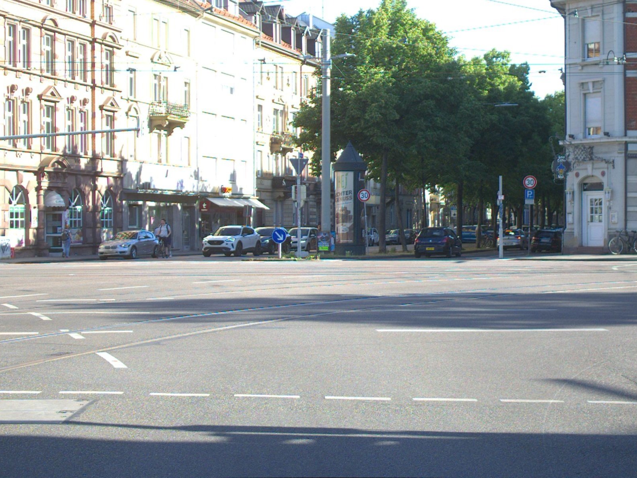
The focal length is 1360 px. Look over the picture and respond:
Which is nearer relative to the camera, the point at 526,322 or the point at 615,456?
the point at 615,456

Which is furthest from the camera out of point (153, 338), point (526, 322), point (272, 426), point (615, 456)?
point (526, 322)

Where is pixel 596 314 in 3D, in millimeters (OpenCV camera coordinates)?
(4028, 1086, 19764)

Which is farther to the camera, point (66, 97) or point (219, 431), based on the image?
point (66, 97)

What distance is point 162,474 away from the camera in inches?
307

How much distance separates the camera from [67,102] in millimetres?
69473

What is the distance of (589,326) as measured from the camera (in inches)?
702

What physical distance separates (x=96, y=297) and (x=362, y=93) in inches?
1763

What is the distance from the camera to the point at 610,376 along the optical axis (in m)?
12.7

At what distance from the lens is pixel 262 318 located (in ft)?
61.6

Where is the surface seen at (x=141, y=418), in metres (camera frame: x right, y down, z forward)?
(-1.26, 1.27, 9.73)

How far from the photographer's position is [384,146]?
232 ft

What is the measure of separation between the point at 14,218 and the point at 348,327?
48.8m

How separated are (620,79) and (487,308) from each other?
3941cm

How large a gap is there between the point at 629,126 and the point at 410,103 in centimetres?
1468

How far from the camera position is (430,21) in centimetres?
6942

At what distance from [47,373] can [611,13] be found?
49.4 meters

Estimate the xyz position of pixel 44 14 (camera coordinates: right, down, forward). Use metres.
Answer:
(-13.48, -10.96, 67.18)

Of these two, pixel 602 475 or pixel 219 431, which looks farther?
pixel 219 431

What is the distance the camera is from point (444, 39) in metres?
71.3

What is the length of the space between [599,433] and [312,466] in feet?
7.98

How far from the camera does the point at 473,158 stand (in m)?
75.0

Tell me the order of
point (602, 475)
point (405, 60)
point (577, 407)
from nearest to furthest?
point (602, 475) < point (577, 407) < point (405, 60)
